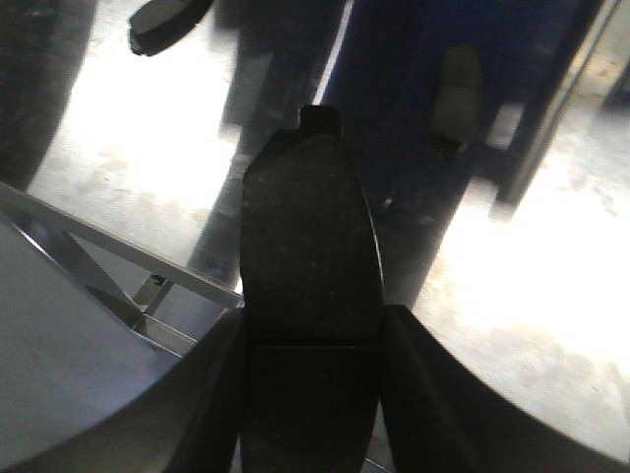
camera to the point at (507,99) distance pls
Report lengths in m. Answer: 0.402 m
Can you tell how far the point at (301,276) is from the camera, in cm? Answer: 13.3 cm
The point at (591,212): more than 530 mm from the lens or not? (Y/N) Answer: N
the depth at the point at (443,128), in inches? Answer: 14.9 in
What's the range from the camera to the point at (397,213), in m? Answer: 0.341 m
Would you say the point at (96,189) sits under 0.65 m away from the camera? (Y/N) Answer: Y
